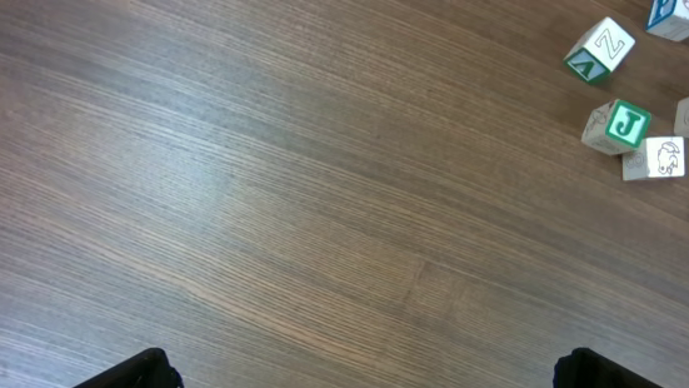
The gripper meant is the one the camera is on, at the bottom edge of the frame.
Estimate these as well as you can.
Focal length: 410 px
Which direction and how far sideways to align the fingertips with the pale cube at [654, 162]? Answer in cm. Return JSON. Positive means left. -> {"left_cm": -21.8}
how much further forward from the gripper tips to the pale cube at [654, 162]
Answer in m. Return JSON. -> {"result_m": 0.229}
